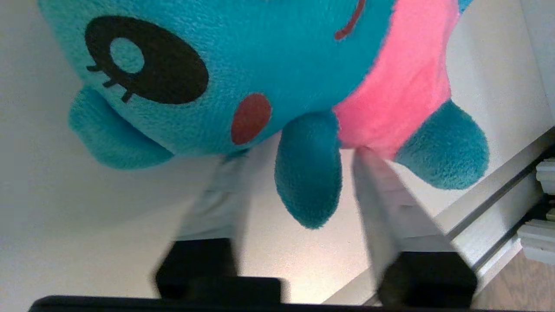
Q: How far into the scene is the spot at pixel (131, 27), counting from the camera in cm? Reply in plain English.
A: It's roughly 6.8 centimetres from the lens.
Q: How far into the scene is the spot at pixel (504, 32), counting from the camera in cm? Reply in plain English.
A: It's roughly 23.9 centimetres from the lens.
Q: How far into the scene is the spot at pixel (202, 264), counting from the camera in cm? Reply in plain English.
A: It's roughly 7.8 centimetres from the lens.
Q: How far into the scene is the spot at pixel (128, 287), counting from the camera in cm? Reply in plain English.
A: It's roughly 12.8 centimetres from the lens.
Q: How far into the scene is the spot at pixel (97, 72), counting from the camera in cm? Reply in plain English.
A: It's roughly 7.6 centimetres from the lens.
